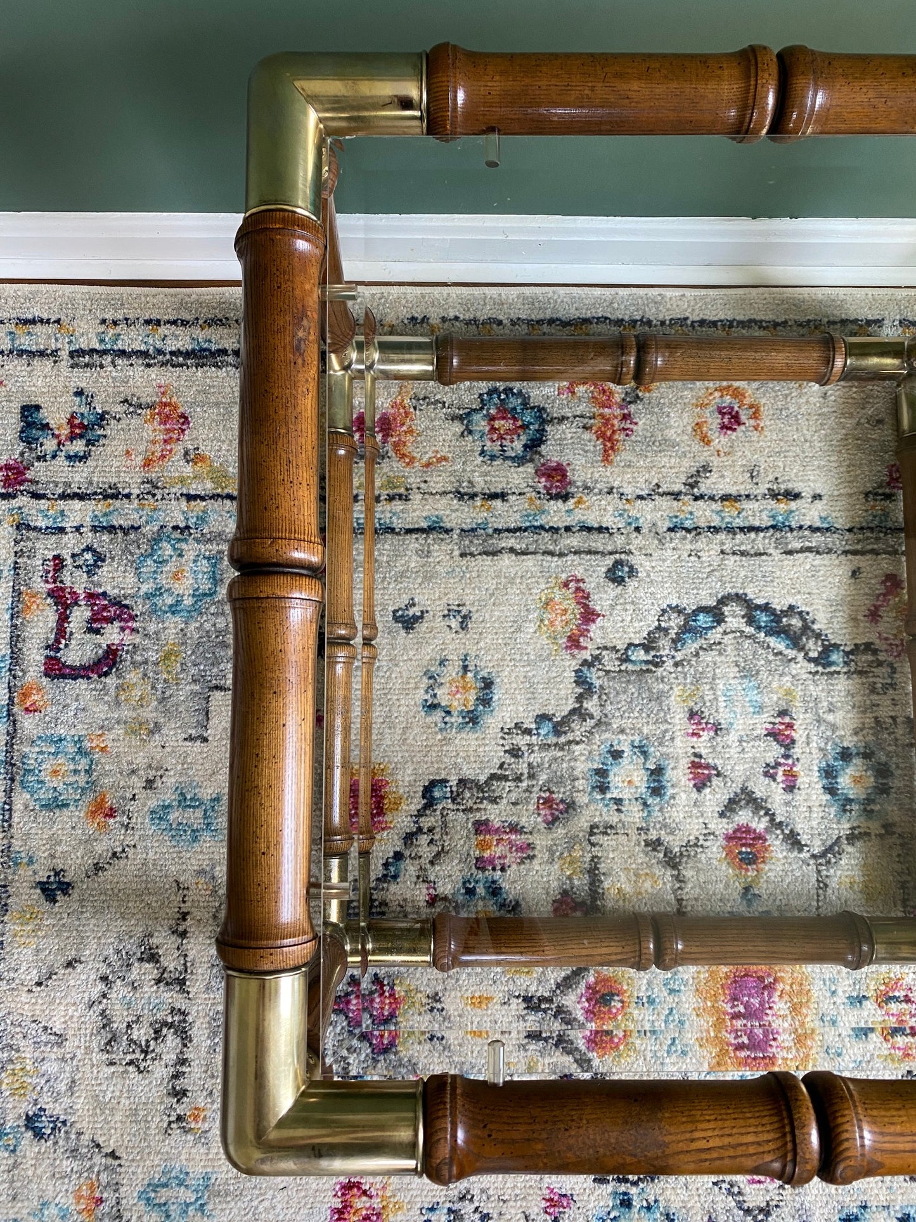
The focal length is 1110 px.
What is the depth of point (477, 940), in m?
1.088
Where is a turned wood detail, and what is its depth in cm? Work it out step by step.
Pixel: (649, 941)
Edge pixels: (433, 941), (872, 941)
Size in the image = 872 − 433 = 439 px
Physical size ≈ 42.0 cm
Depth = focal length × physical size / size in the image = 1110 × 42.0 / 439 = 106.2 cm
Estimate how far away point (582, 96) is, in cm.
96.4
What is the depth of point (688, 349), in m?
1.141
